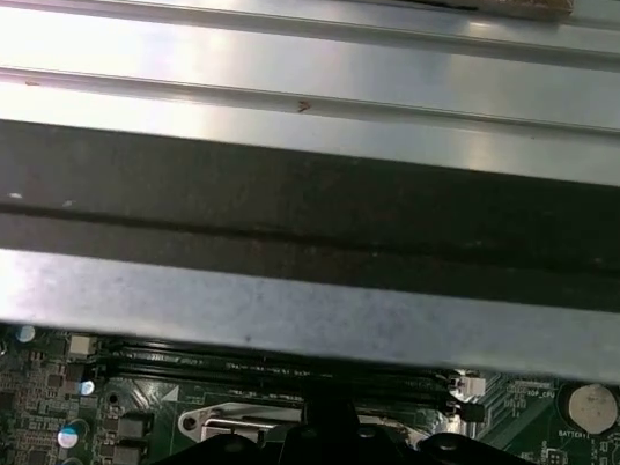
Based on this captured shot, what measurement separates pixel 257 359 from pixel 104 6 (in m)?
0.187

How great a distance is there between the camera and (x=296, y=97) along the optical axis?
0.747 ft

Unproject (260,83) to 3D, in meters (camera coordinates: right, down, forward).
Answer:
(-0.024, -0.073, 0.224)

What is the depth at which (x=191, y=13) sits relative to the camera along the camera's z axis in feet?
0.741

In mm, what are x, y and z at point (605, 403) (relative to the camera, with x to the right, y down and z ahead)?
(119, 68, 186)

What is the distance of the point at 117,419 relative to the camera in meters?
0.181

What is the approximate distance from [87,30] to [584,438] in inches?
11.48

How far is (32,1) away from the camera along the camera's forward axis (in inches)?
8.77

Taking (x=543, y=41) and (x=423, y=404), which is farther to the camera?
(x=543, y=41)

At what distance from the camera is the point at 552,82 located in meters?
0.231

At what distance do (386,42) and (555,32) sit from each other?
87 mm

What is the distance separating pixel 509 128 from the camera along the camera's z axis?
0.755ft

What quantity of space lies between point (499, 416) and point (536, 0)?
7.73 inches

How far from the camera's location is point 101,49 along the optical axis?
0.222 metres

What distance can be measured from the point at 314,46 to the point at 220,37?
0.154 ft

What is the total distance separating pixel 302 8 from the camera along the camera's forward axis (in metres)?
0.228

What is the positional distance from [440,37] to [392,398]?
17.5 cm

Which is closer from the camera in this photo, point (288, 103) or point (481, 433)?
point (481, 433)

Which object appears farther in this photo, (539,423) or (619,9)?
(619,9)

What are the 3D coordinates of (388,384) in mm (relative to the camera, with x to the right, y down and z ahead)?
(31, 61, 186)

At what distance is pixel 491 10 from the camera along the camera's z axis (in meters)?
0.231
